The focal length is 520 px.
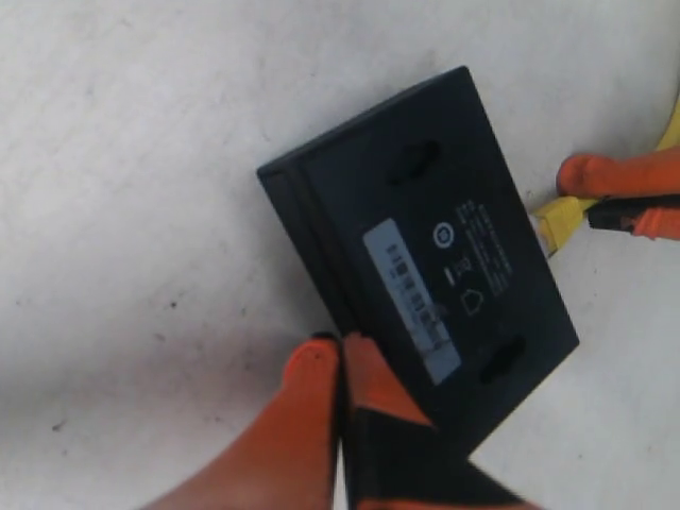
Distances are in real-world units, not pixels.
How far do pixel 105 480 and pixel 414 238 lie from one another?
3.37 inches

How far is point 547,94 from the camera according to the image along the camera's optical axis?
17.9 centimetres

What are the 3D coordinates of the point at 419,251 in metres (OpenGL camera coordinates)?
(0.019, -0.005, -0.120)

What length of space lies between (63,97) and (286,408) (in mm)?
80

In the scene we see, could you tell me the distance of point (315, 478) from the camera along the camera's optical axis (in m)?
0.065

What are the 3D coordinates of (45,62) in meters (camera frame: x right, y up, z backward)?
(-0.060, 0.035, -0.109)

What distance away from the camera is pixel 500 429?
0.170m

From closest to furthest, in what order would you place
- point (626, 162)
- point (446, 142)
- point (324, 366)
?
point (324, 366) < point (446, 142) < point (626, 162)

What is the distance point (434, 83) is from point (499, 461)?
0.121 metres

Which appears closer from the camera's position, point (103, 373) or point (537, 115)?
point (103, 373)

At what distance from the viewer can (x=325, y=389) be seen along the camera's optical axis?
0.090 m

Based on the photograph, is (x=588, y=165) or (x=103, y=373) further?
(x=588, y=165)

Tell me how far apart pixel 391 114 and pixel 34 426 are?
0.099 metres

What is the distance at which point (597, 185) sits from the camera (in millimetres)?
176

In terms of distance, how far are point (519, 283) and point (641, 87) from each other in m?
0.119

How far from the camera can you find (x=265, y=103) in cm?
13.1

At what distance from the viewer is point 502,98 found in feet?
0.556

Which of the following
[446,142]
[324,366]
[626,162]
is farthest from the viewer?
[626,162]

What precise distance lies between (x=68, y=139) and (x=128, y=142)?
0.038ft

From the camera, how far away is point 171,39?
0.121 m

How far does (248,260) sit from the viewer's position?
0.423 ft

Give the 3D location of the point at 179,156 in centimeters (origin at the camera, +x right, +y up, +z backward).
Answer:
(-3.7, 1.7, -12.1)

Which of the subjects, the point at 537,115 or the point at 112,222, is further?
the point at 537,115
